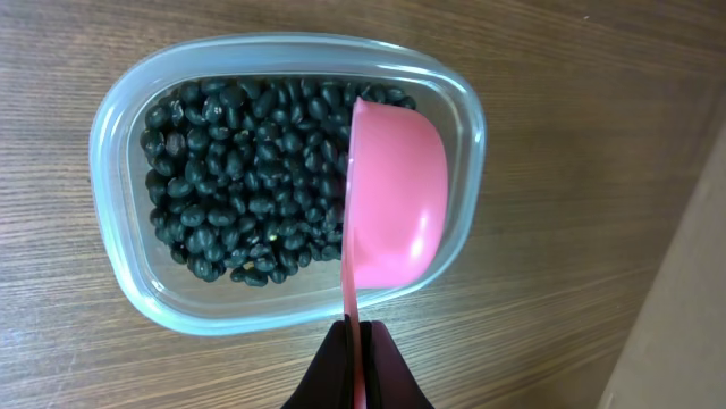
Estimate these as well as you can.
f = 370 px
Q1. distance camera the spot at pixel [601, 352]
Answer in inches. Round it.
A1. That's 20in.

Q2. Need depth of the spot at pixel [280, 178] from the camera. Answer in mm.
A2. Roughly 170mm.

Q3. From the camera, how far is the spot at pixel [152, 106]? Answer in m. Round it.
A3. It's about 0.14m away.

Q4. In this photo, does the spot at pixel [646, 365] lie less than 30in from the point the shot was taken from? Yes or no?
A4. Yes.

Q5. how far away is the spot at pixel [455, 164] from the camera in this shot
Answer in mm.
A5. Maybe 187mm.

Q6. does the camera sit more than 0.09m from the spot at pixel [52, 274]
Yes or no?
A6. Yes.

